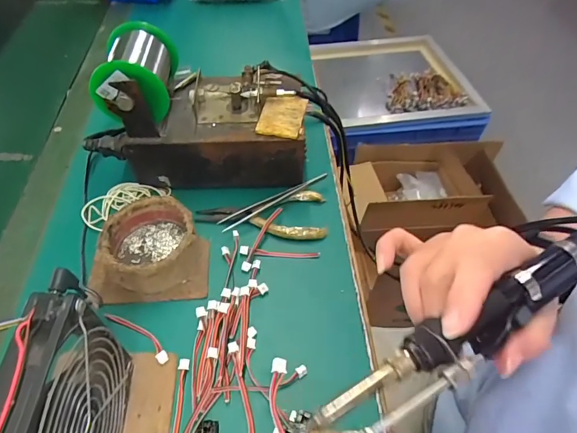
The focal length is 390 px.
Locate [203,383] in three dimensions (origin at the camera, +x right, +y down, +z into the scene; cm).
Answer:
(-6.6, 12.9, 30.0)

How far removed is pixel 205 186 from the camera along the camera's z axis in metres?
0.43

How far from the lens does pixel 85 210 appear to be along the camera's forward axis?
406 mm

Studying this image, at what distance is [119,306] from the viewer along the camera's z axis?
0.34 meters

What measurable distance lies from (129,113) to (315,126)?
0.793 ft

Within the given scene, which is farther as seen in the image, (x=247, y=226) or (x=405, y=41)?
(x=405, y=41)

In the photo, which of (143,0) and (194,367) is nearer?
(194,367)

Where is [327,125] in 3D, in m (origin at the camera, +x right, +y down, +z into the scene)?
(0.049, -0.117, 0.509)

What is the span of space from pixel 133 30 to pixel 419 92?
0.96m

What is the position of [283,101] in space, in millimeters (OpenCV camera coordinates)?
(-6, -118, 405)

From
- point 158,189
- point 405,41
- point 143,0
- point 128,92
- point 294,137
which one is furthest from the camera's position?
point 405,41

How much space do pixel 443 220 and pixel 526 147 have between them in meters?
0.41

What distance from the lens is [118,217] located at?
14.07 inches

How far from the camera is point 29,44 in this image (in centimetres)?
63.1

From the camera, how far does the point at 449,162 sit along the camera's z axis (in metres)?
1.07

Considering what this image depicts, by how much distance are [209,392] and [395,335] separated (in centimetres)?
32.3

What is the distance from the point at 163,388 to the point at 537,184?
1184mm

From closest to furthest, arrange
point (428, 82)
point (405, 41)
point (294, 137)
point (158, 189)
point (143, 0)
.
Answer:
point (294, 137) → point (158, 189) → point (143, 0) → point (428, 82) → point (405, 41)

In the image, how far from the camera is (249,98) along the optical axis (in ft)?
1.31

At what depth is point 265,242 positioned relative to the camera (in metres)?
0.39

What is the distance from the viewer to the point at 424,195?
104.5 centimetres

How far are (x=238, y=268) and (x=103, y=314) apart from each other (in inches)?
4.90

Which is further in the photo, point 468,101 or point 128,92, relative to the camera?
point 468,101
